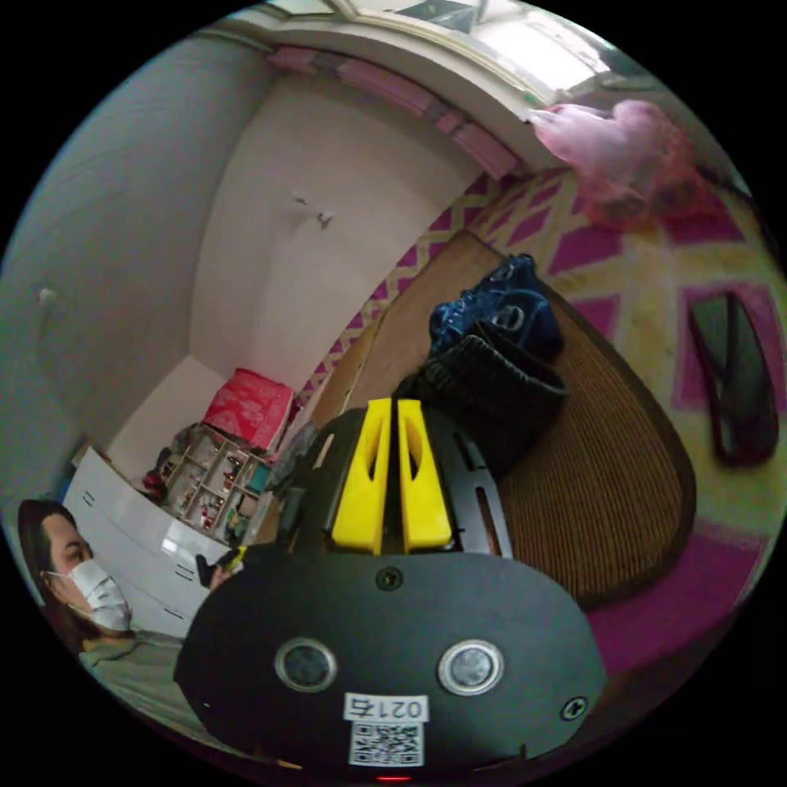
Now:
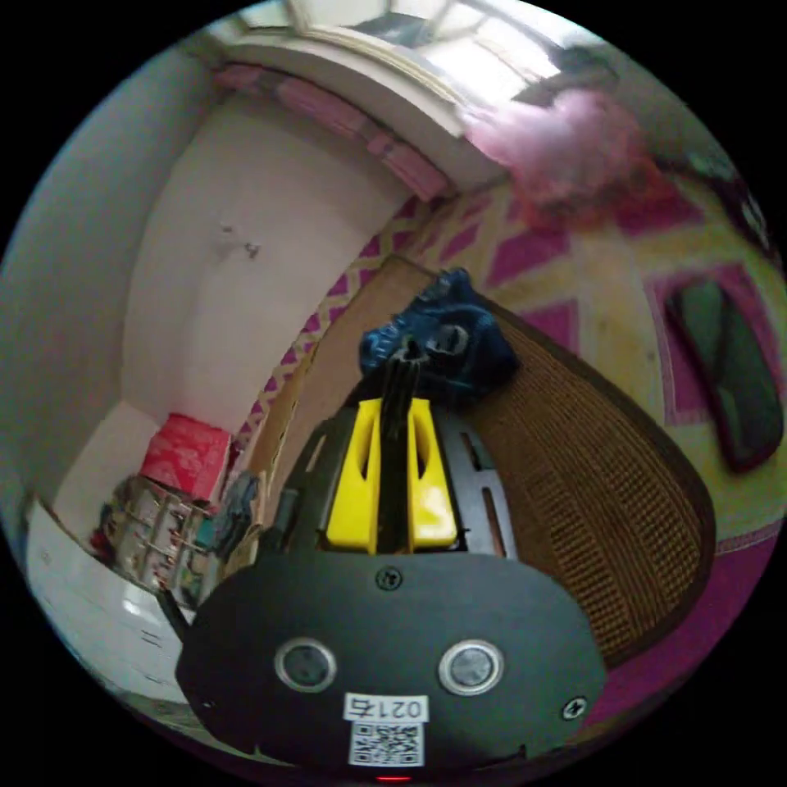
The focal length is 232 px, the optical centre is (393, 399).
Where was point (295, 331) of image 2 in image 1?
[363, 298]
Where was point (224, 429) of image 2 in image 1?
[287, 386]
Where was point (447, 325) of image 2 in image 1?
[508, 305]
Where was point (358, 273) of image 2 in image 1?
[428, 246]
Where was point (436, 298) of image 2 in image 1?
[502, 280]
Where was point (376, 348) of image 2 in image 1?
[447, 319]
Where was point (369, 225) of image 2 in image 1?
[440, 199]
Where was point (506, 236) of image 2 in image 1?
[570, 226]
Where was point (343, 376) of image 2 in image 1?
[410, 344]
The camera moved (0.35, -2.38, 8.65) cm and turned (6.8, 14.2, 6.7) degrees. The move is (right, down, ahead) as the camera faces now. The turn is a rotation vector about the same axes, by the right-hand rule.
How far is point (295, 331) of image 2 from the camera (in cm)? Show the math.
Same point in image 1: (363, 298)
Lens distortion: too large to triangulate
Depth by eye ~ 233.0 cm
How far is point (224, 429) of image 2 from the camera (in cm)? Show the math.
Same point in image 1: (287, 386)
Lens distortion: too large to triangulate
Depth by eye ~ 301.0 cm
